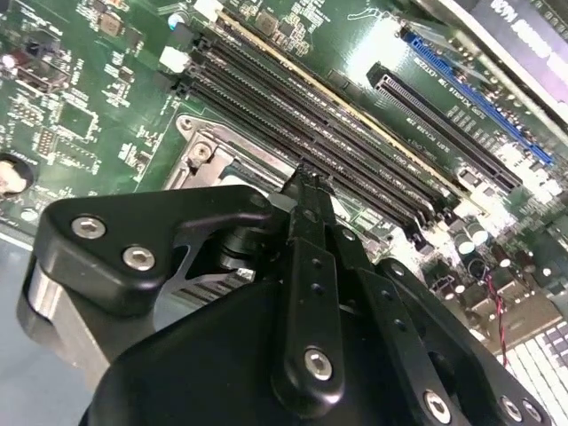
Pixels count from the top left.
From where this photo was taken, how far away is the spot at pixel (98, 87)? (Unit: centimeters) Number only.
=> 15.8
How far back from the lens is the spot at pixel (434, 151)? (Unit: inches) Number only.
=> 6.7
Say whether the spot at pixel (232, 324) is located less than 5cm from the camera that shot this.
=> no
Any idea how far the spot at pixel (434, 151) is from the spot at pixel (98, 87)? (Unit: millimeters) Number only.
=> 159
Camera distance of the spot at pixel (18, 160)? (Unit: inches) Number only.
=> 7.1
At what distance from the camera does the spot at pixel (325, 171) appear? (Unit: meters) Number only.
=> 0.175
